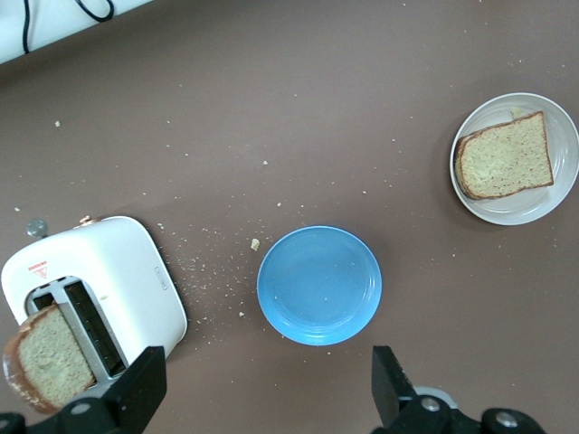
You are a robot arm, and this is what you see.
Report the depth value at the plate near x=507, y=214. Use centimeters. 54.7 cm
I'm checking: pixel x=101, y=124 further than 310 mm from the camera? Yes
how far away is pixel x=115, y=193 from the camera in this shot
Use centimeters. 55.8 cm
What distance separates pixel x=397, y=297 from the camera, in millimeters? 580 mm
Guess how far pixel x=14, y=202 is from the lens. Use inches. 22.1 in
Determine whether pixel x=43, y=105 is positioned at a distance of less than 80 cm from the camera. Yes
